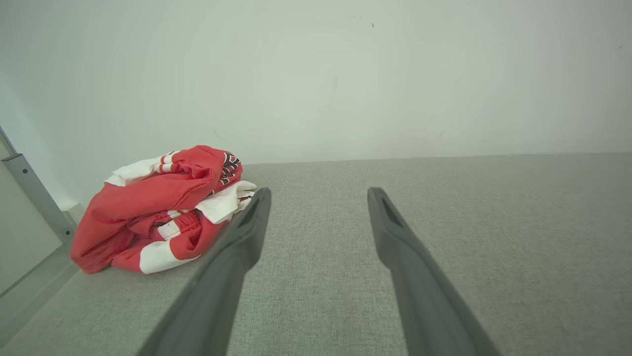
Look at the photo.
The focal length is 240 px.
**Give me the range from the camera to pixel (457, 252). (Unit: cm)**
23.5 cm

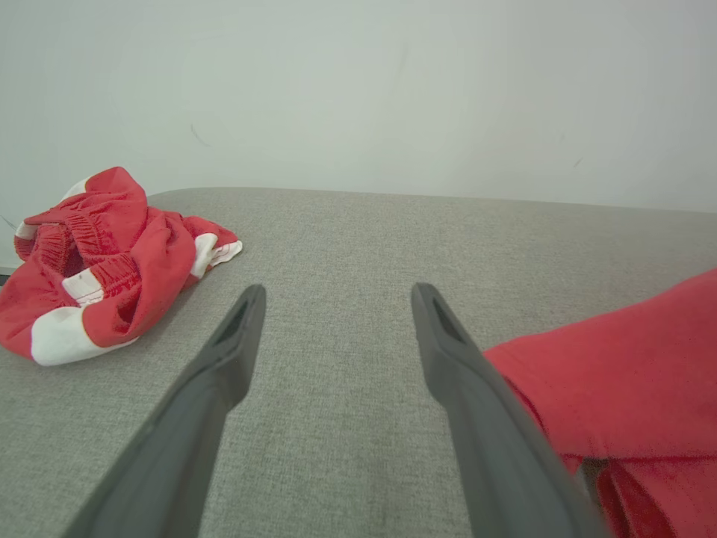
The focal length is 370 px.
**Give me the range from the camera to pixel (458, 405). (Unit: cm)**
7.6 cm

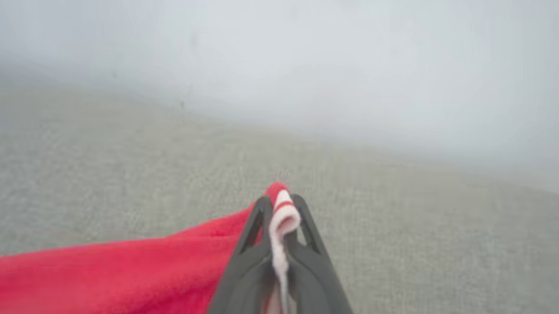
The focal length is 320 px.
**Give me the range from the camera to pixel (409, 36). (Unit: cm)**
31.7 cm

